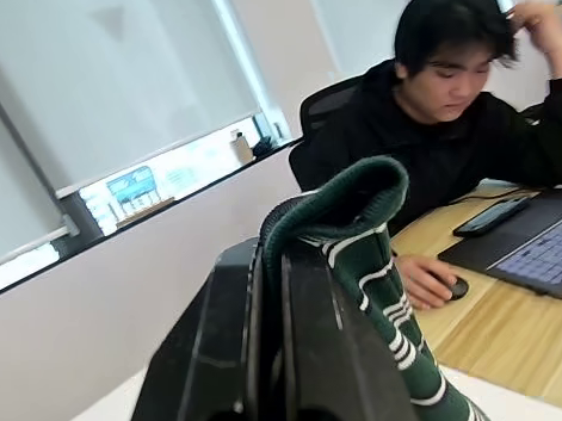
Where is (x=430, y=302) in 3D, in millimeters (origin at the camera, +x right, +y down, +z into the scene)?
(233, 144, 572)

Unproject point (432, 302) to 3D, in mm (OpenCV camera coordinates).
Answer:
(236, 144, 570)

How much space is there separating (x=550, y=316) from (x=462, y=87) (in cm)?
43.5

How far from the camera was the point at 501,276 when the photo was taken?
57.2cm

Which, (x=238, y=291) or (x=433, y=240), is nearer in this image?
(x=238, y=291)

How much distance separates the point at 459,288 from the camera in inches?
22.76

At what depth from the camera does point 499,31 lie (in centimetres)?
67.7

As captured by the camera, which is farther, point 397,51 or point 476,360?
point 397,51

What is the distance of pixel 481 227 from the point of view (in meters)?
0.720

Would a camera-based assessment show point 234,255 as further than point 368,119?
No

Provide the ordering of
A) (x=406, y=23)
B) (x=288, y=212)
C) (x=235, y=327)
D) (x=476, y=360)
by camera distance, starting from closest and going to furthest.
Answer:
(x=235, y=327) → (x=288, y=212) → (x=476, y=360) → (x=406, y=23)

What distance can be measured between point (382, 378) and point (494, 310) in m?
0.554

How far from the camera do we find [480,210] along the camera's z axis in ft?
2.744

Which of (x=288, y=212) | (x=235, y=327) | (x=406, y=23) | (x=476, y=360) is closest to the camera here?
(x=235, y=327)

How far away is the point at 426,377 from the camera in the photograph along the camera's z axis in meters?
0.100

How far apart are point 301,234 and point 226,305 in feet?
0.090

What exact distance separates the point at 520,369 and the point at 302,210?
1.548 feet

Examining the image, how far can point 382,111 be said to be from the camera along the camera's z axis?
0.826 metres

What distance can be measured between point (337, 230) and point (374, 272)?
0.067 ft

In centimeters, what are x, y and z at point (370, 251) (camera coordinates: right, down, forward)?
(2.3, 1.1, 9.5)

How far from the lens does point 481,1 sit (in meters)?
0.673

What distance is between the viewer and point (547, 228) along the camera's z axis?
25.44 inches

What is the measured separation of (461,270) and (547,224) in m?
0.172
